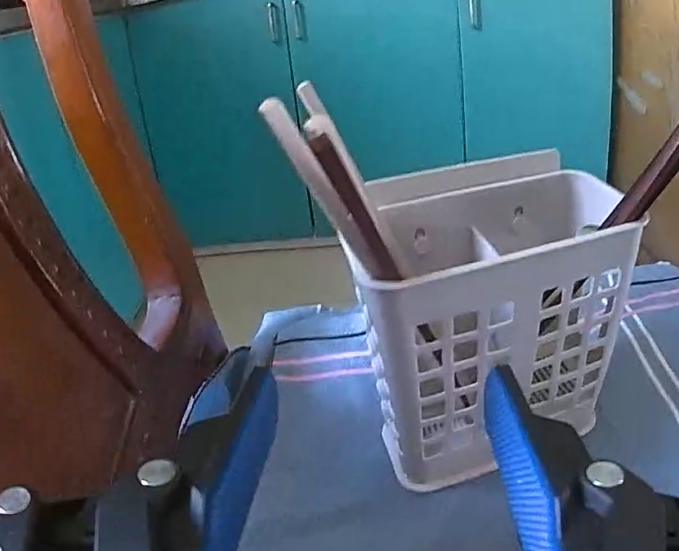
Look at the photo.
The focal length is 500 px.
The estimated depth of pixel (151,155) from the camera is 126.9 centimetres.
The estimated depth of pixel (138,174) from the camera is 29.6 centimetres.
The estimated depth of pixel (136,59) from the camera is 113.9 centimetres.
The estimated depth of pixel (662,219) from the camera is 100.8 centimetres.
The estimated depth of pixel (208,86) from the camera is 118.4 centimetres.
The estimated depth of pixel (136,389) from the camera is 23.8 centimetres.
